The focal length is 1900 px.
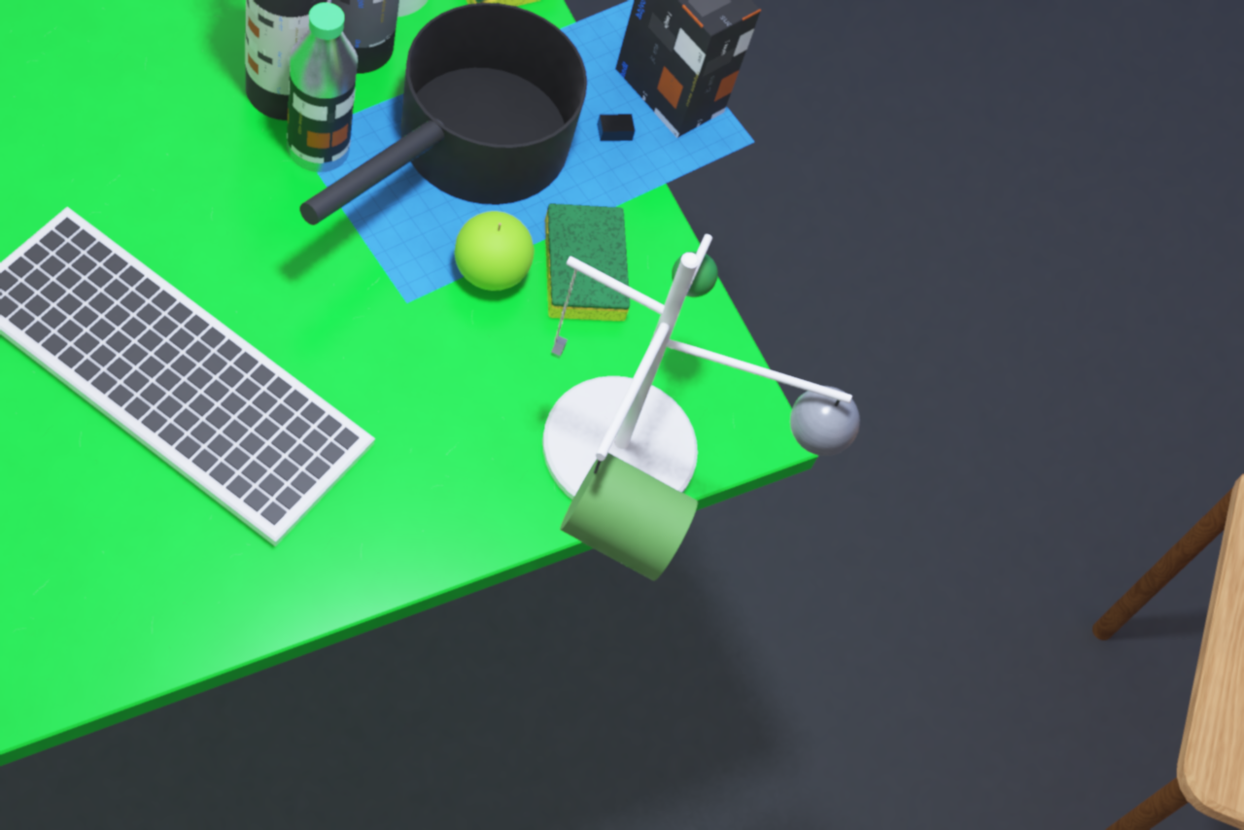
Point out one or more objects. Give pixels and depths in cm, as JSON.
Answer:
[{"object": "ball", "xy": [824, 424], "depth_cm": 152.1}, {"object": "mug", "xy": [629, 516], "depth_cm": 143.3}]

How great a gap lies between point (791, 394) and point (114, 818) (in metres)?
1.067

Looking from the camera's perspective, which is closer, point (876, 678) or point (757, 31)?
point (876, 678)

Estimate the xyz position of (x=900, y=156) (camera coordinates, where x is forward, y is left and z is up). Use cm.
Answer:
(290.6, -42.5, 39.4)

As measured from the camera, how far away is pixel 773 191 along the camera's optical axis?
9.287 feet

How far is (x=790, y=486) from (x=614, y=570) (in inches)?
11.13

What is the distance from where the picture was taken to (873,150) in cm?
290.3

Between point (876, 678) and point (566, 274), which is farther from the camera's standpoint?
point (876, 678)

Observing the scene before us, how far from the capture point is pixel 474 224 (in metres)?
1.727

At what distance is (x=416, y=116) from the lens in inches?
69.10

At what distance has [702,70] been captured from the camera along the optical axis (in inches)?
70.99

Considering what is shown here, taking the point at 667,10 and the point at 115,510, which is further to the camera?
the point at 667,10

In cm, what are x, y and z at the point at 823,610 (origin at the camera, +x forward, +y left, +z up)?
(251.2, -26.6, -25.9)

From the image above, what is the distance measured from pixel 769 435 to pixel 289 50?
561 mm

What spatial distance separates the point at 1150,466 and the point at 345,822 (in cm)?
124.3

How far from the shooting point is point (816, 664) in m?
2.473

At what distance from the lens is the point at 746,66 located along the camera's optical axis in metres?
2.938

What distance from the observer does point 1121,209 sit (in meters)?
2.933
